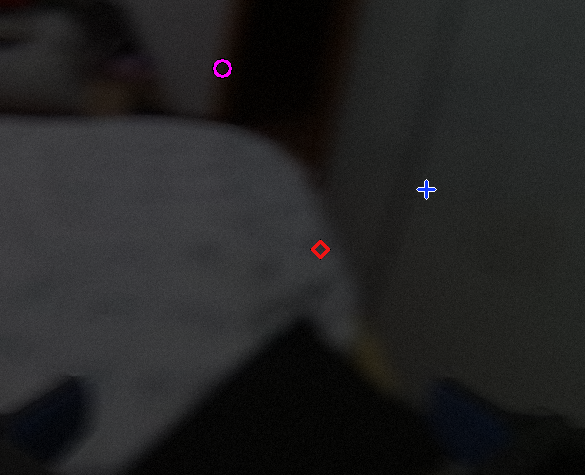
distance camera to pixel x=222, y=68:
2683 mm
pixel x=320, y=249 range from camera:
458 mm
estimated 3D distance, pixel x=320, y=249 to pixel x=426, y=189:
483 mm
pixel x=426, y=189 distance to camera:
882 mm
